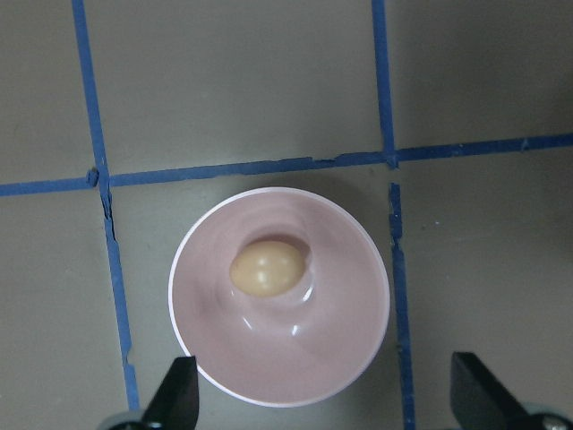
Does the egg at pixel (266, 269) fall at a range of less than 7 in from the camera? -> nope
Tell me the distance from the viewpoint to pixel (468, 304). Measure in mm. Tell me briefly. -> The distance between the lens and pixel (468, 304) is 340 mm.
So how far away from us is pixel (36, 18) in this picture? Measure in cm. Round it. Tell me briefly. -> Pixel (36, 18) is at a depth of 34 cm.
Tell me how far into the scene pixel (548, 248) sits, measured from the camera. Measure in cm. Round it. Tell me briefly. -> The range from the camera to pixel (548, 248) is 33 cm.
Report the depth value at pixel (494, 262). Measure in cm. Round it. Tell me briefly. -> Pixel (494, 262) lies at roughly 34 cm from the camera.
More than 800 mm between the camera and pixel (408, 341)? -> nope
